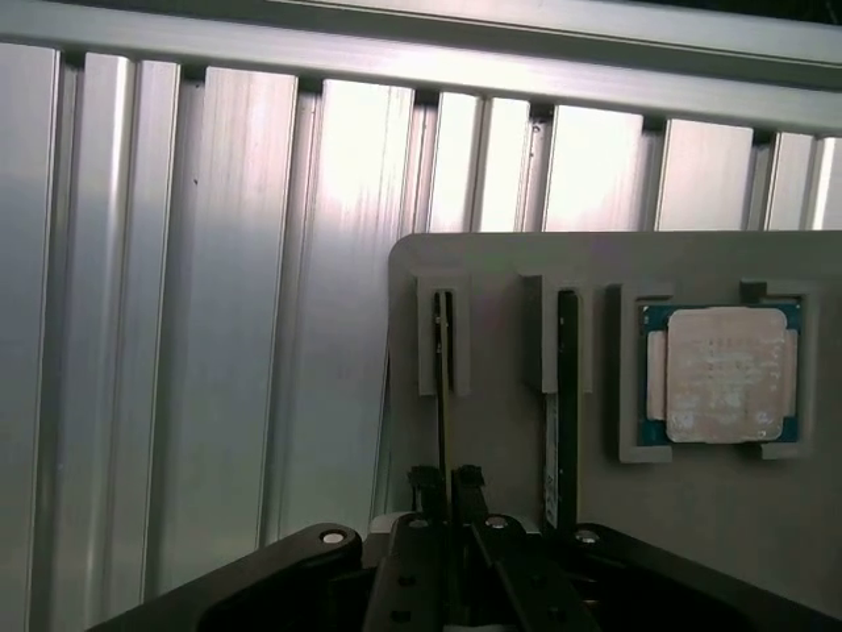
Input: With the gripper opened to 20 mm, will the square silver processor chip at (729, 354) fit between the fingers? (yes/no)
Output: no
